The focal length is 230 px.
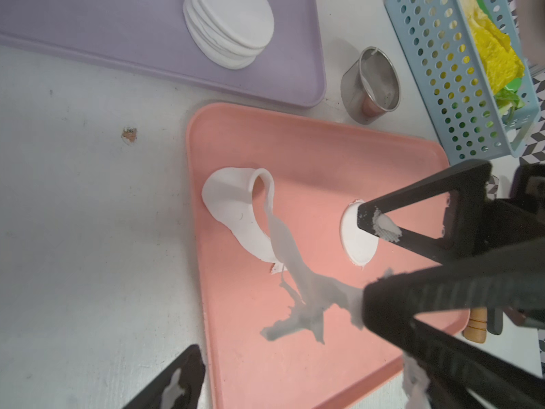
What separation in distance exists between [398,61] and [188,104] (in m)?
0.349

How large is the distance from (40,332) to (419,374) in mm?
207

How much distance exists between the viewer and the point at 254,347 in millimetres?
197

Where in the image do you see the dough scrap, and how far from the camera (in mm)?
[229, 208], 206 mm

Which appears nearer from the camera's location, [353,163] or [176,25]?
[176,25]

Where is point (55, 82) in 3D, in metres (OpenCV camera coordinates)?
(-0.149, -0.078, 0.171)

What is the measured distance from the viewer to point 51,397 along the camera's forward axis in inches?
5.69

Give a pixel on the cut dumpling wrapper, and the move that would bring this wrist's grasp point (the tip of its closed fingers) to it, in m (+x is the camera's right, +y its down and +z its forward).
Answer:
(357, 247), offset (0.095, -0.006, 0.171)

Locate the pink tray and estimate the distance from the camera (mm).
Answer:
[299,159], 251 mm

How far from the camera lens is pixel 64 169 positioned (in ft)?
0.542

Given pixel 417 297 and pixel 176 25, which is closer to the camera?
pixel 417 297

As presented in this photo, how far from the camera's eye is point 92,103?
179 millimetres

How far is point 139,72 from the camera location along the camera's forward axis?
194mm

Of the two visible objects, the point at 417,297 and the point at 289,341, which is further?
the point at 289,341

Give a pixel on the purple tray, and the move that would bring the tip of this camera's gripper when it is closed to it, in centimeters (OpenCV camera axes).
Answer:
(88, 46), offset (-14.1, -16.2, 8.9)

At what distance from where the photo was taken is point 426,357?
7.1 centimetres

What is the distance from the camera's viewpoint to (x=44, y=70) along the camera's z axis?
16.9 centimetres

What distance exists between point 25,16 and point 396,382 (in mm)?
457

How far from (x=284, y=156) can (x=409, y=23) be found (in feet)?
1.033

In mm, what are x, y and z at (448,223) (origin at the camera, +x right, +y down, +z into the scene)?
(119, 12, 147)

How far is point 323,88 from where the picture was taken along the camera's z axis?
27.5 cm
